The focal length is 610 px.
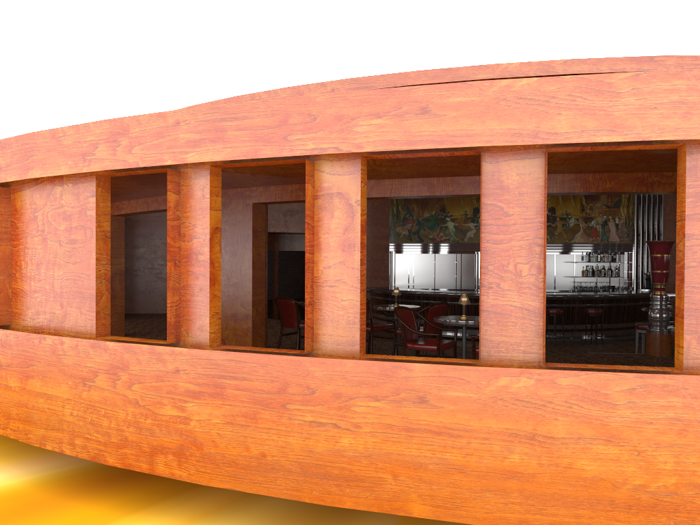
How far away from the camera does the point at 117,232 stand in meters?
10.3

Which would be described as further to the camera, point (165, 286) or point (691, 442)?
point (165, 286)

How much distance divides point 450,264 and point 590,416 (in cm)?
1244

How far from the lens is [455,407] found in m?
4.09

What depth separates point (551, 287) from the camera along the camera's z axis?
15980 millimetres

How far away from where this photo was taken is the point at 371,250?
630 inches

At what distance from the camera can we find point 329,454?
14.3 feet

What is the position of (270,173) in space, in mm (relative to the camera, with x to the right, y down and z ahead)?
(-860, -1054, 6544)

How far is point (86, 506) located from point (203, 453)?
1.52 m

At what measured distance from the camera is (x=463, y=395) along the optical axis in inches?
160

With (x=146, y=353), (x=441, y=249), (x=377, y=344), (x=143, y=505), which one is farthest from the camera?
(x=441, y=249)

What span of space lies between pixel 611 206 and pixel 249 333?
37.5 feet

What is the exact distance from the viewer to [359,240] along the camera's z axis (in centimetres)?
450

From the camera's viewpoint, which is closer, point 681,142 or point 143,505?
point 681,142

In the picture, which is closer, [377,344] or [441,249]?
[377,344]

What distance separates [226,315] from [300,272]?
818 inches

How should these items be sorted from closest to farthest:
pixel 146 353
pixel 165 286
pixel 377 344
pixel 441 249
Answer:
1. pixel 146 353
2. pixel 377 344
3. pixel 165 286
4. pixel 441 249

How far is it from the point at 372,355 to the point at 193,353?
145 centimetres

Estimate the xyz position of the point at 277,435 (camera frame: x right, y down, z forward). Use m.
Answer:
(-0.54, 1.23, 4.51)

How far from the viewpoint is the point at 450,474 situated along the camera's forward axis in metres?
4.10

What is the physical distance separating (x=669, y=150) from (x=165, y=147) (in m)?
4.17

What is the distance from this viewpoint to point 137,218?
1491 cm

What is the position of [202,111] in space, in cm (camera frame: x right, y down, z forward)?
(-115, -124, 472)
